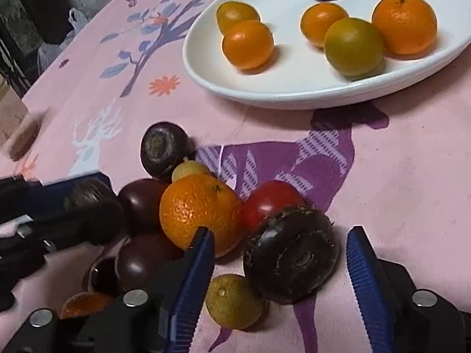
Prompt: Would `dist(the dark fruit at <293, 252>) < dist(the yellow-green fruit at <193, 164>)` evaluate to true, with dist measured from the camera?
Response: Yes.

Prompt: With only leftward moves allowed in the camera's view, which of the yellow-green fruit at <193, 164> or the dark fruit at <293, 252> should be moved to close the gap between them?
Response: The dark fruit.

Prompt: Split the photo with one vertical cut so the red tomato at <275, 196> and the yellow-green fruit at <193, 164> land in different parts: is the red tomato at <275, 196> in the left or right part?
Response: Right.

